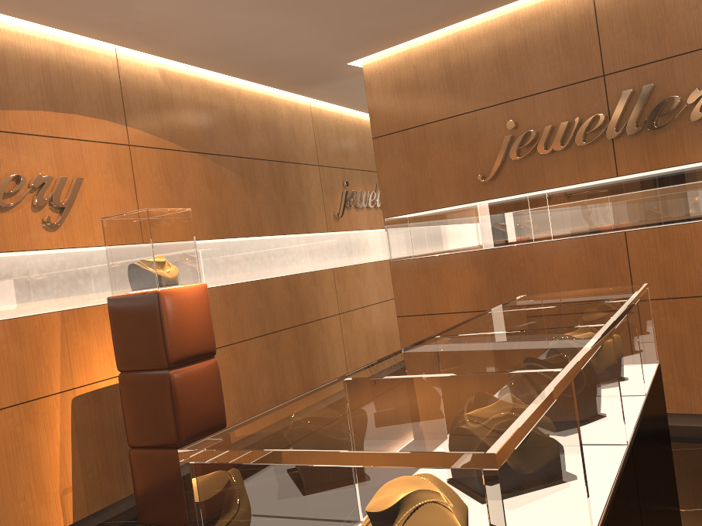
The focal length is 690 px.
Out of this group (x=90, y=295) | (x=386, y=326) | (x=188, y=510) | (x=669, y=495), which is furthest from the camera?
(x=386, y=326)

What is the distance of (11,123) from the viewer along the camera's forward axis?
432cm

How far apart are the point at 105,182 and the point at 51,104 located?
0.63 m

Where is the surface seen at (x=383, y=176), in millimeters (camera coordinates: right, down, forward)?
(299, -793, 6310)

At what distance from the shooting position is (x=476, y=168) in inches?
225

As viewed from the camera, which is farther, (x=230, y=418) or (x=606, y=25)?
(x=230, y=418)

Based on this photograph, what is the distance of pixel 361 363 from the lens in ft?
26.1

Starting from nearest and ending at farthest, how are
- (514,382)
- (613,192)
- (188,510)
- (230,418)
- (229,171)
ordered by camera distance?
(188,510), (514,382), (613,192), (230,418), (229,171)

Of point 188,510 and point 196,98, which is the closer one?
point 188,510

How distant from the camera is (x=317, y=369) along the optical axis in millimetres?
7102

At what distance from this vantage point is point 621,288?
311cm

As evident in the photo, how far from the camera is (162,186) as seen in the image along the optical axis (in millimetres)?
5433

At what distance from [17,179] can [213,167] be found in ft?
6.36

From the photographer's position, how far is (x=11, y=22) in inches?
174

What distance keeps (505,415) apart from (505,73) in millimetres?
4760

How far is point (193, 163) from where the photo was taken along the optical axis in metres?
5.78

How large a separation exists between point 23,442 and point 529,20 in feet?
15.1

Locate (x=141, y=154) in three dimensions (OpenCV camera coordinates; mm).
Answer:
(-1604, -832, 5269)

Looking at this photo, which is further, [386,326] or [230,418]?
[386,326]

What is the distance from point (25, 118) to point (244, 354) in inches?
104

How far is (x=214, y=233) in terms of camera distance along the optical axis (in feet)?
19.4

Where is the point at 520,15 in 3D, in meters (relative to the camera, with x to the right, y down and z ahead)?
(1.32, -1.94, 5.36)

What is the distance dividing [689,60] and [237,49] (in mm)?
3334
